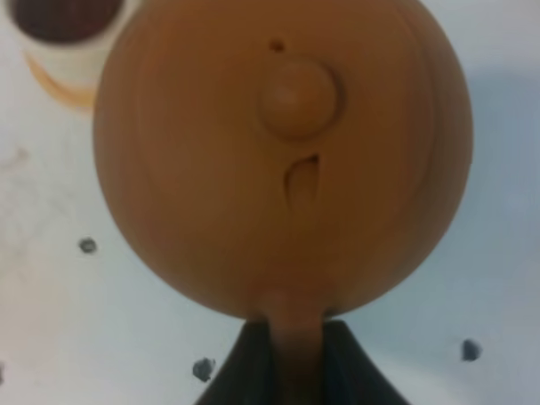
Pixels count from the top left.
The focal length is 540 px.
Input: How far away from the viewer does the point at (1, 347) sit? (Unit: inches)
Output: 9in or so.
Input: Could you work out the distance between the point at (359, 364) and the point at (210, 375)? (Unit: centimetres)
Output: Roughly 16cm.
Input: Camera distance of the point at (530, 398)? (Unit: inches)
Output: The camera is 10in from the point at (530, 398).
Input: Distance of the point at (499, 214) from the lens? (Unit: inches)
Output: Roughly 10in.
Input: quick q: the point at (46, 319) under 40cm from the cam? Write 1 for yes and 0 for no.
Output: 1
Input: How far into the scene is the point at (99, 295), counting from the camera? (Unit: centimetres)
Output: Depth: 24cm.
